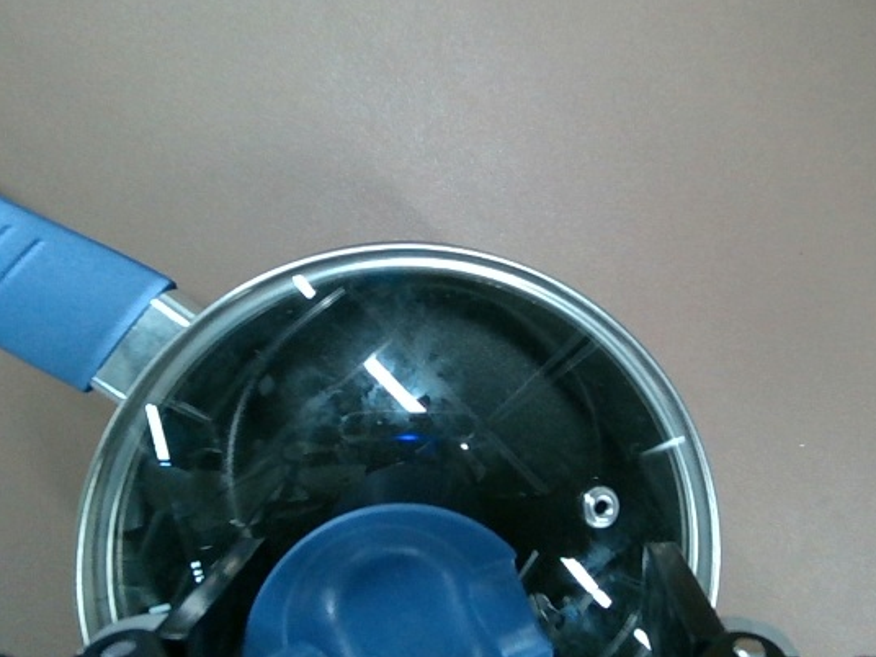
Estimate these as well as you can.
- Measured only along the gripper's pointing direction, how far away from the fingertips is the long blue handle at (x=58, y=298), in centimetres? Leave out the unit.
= 0.6
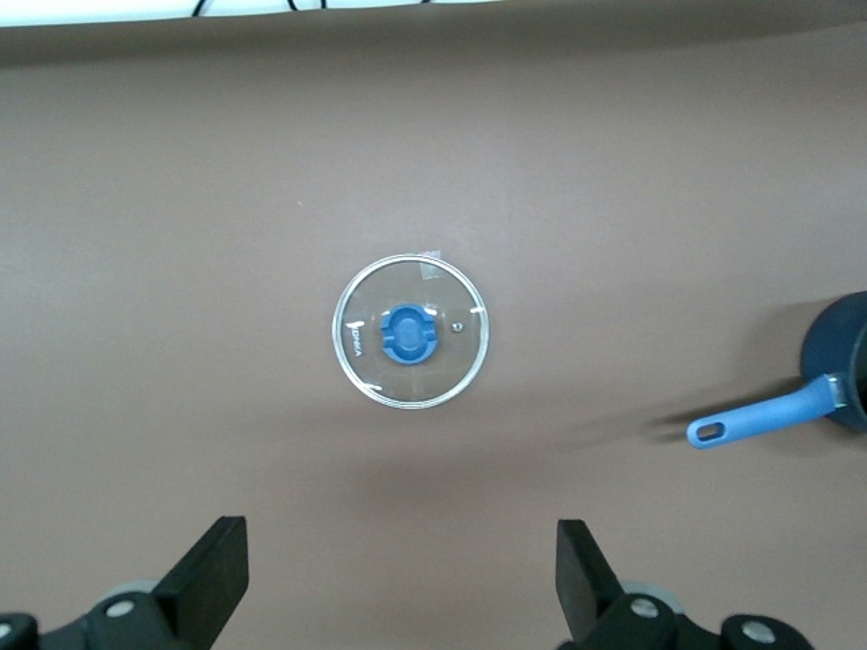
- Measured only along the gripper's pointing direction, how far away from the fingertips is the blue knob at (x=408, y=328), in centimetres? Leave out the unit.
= 37.5
